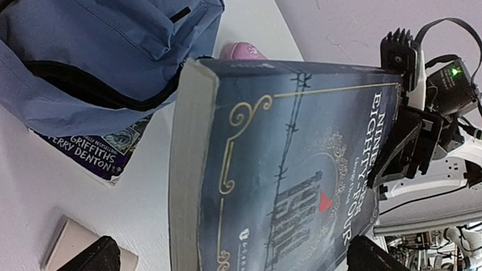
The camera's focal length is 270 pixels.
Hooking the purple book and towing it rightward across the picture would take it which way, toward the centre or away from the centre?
toward the centre
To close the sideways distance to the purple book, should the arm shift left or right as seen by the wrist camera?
left
